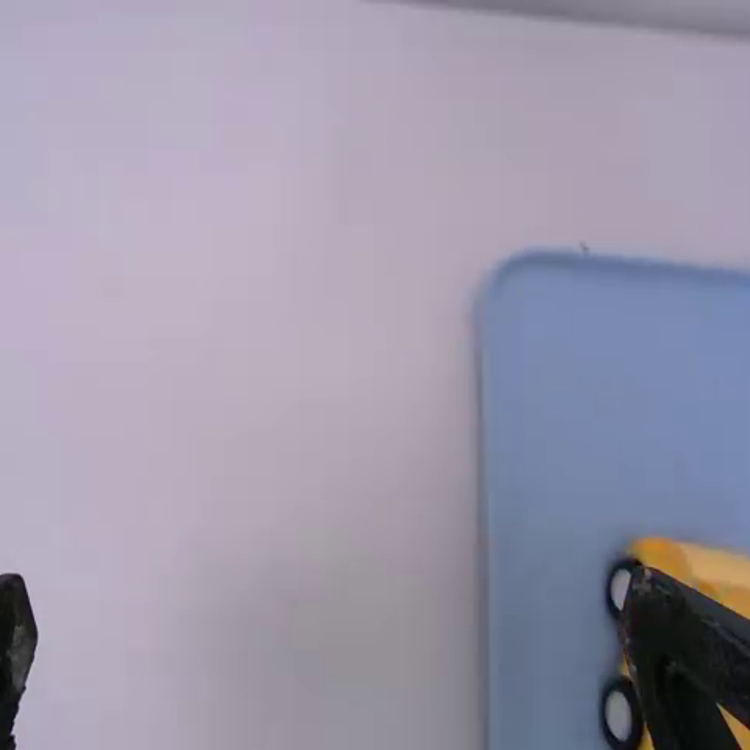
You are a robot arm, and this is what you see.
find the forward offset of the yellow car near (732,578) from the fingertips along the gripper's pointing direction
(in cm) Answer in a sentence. In the gripper's forward direction, the gap from the tips to the yellow car near (732,578) measures 10.9 centimeters.
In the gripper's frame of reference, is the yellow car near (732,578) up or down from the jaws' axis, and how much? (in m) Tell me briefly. It's 0.099 meters down.
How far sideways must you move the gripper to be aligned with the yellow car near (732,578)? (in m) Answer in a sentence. The off-center distance of the yellow car near (732,578) from the gripper centerline is 0.157 meters to the right.
